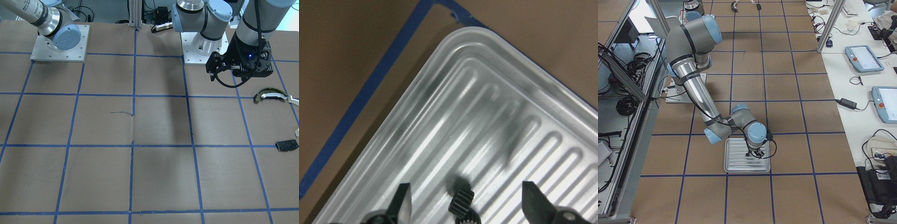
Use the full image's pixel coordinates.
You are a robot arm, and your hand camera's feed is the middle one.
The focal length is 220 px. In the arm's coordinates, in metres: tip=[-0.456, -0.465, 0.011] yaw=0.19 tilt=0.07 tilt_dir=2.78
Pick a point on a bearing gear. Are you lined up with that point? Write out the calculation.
Bearing gear: at (461, 201)
Spot straight below the gripper: (465, 185)
Offset right in the image ≈ -0.003 m
Offset up in the image ≈ -0.010 m
Image right, in the arm's axes = (cos(yaw), sin(yaw)) = (cos(0.19), sin(0.19)) = (0.982, 0.189)
Image up, in the arm's axes = (-sin(yaw), cos(yaw)) = (-0.189, 0.982)
Move = offset right · image right + offset up · image up = -0.003 · (0.982, 0.189) + (-0.010) · (-0.189, 0.982) = (-0.001, -0.010) m
New position = tip + move = (-0.456, -0.465) + (-0.001, -0.010) = (-0.457, -0.475) m
Length of the move = √((-0.001)² + (-0.010)²) = 0.010 m
Lined up (within 0.02 m)? 0.010 < 0.02, so yes
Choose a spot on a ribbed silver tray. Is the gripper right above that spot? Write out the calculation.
Ribbed silver tray: at (477, 93)
Spot straight below the gripper: (465, 185)
Offset right in the image ≈ 0.011 m
Offset up in the image ≈ 0.071 m
Image right, in the arm's axes = (cos(yaw), sin(yaw)) = (cos(0.19), sin(0.19)) = (0.982, 0.189)
Image up, in the arm's axes = (-sin(yaw), cos(yaw)) = (-0.189, 0.982)
Move = offset right · image right + offset up · image up = 0.011 · (0.982, 0.189) + 0.071 · (-0.189, 0.982) = (-0.003, 0.072) m
New position = tip + move = (-0.456, -0.465) + (-0.003, 0.072) = (-0.459, -0.393) m
Length of the move = √((-0.003)² + 0.072²) = 0.072 m
Lined up (within 0.02 m)? 0.072 ≥ 0.02, so no
